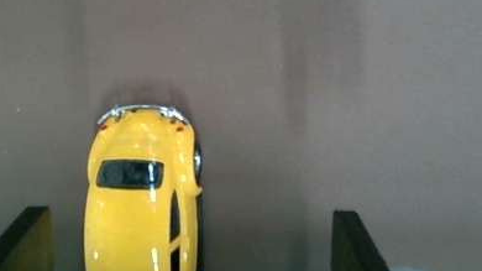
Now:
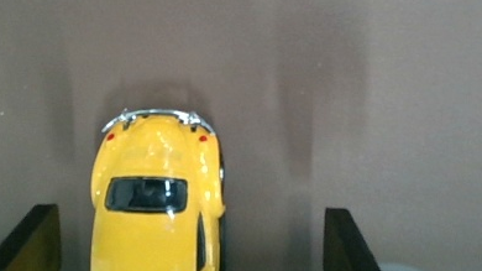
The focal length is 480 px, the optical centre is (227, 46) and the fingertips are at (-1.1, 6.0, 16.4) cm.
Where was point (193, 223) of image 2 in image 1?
[167, 198]
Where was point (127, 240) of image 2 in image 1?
[115, 213]
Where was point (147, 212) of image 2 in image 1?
[131, 188]
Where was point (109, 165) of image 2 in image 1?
[101, 150]
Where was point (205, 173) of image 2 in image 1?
[181, 159]
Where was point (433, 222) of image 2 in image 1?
[388, 206]
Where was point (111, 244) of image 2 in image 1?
[102, 217]
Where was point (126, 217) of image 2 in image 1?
[114, 192]
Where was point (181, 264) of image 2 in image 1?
[158, 233]
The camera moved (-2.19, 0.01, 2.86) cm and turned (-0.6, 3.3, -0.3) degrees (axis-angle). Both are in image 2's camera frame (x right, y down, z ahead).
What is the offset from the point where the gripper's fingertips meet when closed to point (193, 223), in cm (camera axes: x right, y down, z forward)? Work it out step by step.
Same point in image 1: (167, 198)
Lens distortion: small
With the camera's turn undone = (167, 198) rotated by (0.6, -3.3, 0.3) degrees = (138, 193)
Shift in x = 138 − 193 = -55 px
Pixels from centre = 138 − 227 = -89 px
Depth = (focal length × move right − pixels from centre × move ahead) / shift = (480 × (-2.19) − (-89) × 2.86) / (-55) = (-1051.2 − (-254.54)) / (-55) = -796.66 / (-55) = 14.5 cm
Right of the camera = (x − centre x) × depth / focal length = (193 − 227) × 14.5 / 480 = -1.0 cm
Down from the camera = (y − centre y) × depth / focal length = (223 − 46) × 14.5 / 480 = 5.3 cm
Offset = (right, down, depth) − fingertips = (-1.0, 5.3, 14.5) − (-1.1, 6.0, 16.4) = (0.1, -0.7, -1.9) cm
Between the fingers? yes
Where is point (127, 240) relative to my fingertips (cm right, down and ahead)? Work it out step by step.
Same point in image 1: (115, 213)
Lens distortion: small
With the camera's turn undone = (115, 213) rotated by (0.6, -3.3, 0.3) degrees = (85, 209)
Shift in x = 85 − 127 = -42 px
Pixels from centre = 85 − 227 = -142 px
Depth = (focal length × move right − pixels from centre × move ahead) / shift = (480 × (-2.19) − (-142) × 2.86) / (-42) = (-1051.2 − (-406.12)) / (-42) = -645.08 / (-42) = 15.4 cm
Right of the camera = (x − centre x) × depth / focal length = (127 − 227) × 15.4 / 480 = -3.2 cm
Down from the camera = (y − centre y) × depth / focal length = (240 − 46) × 15.4 / 480 = 6.2 cm
Offset = (right, down, depth) − fingertips = (-3.2, 6.2, 15.4) − (-1.1, 6.0, 16.4) = (-2.1, 0.2, -1.0) cm
Between the fingers? maybe
